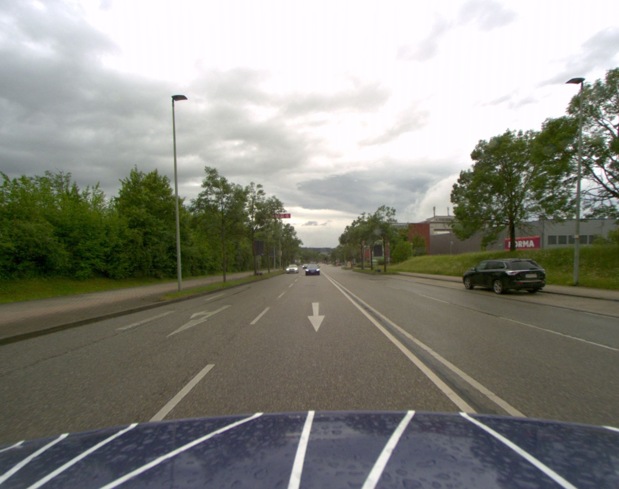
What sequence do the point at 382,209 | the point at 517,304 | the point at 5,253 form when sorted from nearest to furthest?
the point at 517,304, the point at 5,253, the point at 382,209

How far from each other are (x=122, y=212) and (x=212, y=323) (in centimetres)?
2153

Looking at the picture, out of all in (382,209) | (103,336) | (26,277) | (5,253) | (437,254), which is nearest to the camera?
(103,336)

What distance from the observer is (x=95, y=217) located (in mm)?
19629

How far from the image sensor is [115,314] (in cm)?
1002

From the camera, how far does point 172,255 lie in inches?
1103

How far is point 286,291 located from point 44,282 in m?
13.0

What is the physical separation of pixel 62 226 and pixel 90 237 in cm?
146

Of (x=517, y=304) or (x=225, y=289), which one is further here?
(x=225, y=289)

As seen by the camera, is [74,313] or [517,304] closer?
[74,313]

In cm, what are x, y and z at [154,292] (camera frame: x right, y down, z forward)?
(-871, 272, 1658)

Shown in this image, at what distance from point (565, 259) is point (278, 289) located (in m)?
20.0

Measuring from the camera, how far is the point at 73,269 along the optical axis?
18124mm

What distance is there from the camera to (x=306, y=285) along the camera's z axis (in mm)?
20475

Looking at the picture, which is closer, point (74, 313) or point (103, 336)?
point (103, 336)

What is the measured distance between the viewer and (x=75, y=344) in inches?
262

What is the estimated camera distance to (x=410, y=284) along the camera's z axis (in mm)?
20891

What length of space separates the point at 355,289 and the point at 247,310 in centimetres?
769

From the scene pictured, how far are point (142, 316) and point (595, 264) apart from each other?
78.9 feet

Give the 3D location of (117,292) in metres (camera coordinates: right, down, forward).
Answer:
(-10.55, 2.67, 16.17)

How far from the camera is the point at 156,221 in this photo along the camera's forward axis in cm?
2478

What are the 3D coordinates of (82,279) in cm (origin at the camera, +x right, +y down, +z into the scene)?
(-1400, 223, 1834)

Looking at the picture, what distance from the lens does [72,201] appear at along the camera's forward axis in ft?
63.5
